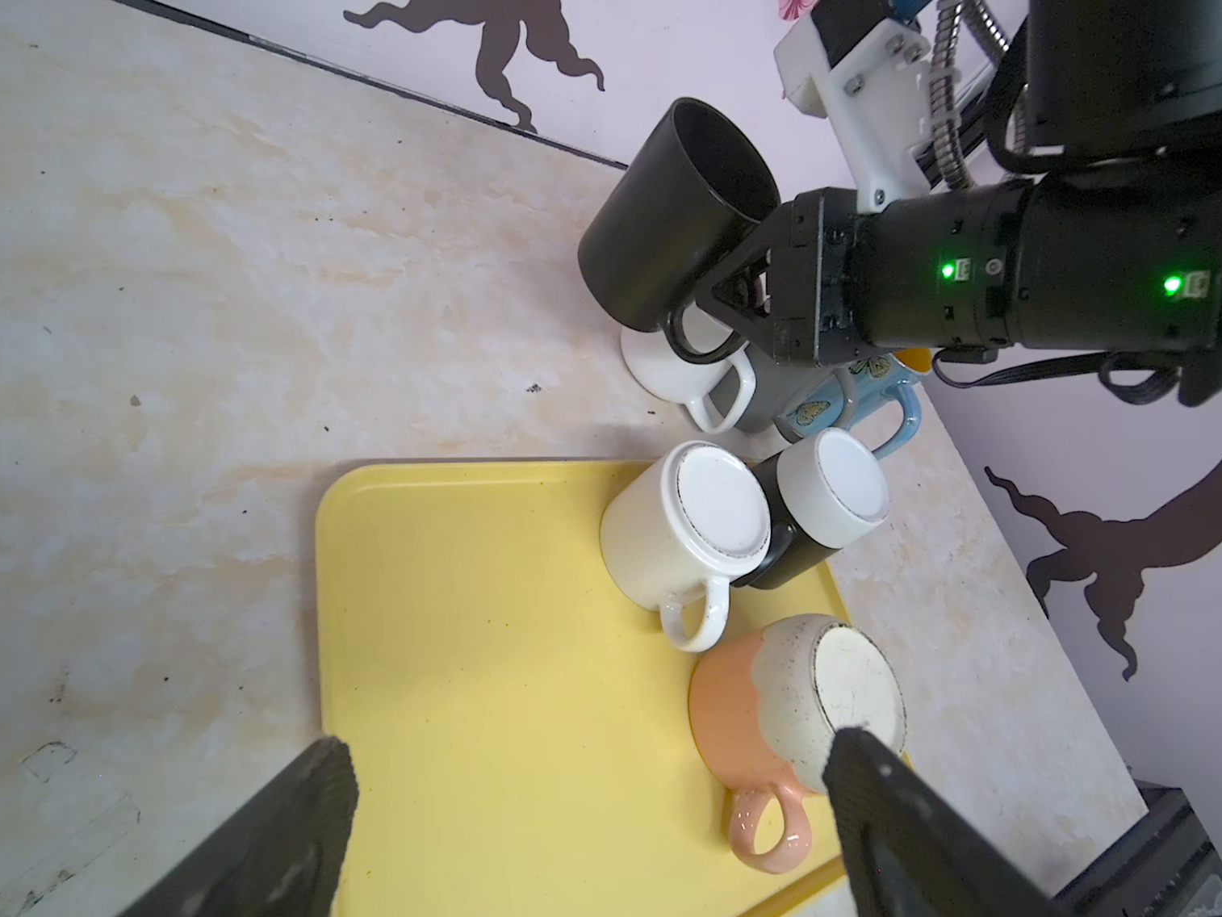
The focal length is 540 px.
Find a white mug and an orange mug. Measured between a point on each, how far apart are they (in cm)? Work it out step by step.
White mug: at (684, 526), depth ≈ 30.6 cm
Orange mug: at (786, 684), depth ≈ 28.4 cm
Difference across the image ≈ 9.0 cm
Depth difference = 30.6 - 28.4 = 2.2 cm
Distance = sqrt(difference across the image^2 + depth difference^2) = sqrt(9.0^2 + 2.2^2) = 9.3 cm
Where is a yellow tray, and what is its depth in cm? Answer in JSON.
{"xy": [539, 845], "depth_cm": 27.3}
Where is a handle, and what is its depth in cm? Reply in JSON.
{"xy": [781, 859], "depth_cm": 27.8}
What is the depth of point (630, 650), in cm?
34.5
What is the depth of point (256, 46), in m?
0.46
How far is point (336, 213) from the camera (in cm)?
39.6
